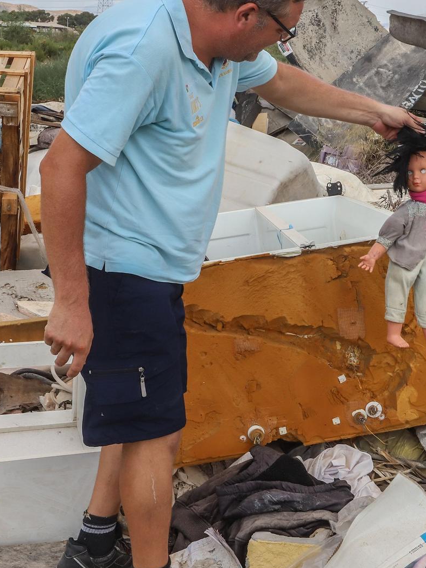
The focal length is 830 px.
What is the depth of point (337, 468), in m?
3.109
